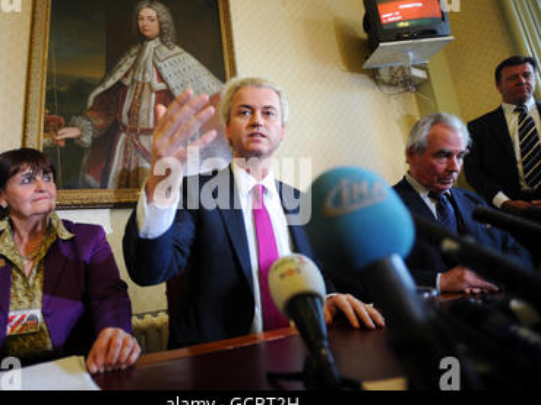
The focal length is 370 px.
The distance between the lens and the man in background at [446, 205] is 1.297 m.
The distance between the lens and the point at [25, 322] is 0.922 m.
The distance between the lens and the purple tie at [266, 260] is 0.958 m.
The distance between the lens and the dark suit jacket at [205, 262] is 0.942 m.
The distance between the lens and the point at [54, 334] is 0.926 m.
